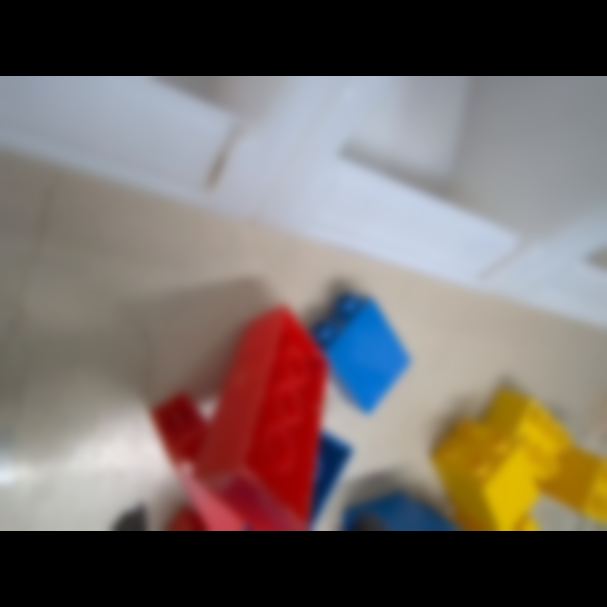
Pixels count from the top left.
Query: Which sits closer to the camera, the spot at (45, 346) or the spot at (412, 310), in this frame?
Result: The spot at (45, 346).
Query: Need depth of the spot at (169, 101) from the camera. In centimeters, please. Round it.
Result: Roughly 9 cm.
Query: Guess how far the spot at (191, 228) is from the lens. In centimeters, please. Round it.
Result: Roughly 14 cm.
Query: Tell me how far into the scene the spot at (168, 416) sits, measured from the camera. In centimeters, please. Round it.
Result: Roughly 13 cm.
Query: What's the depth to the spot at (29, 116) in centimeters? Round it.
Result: Roughly 8 cm.
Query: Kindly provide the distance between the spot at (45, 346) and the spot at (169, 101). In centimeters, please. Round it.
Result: Roughly 8 cm.
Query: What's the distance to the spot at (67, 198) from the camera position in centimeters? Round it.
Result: Roughly 12 cm.
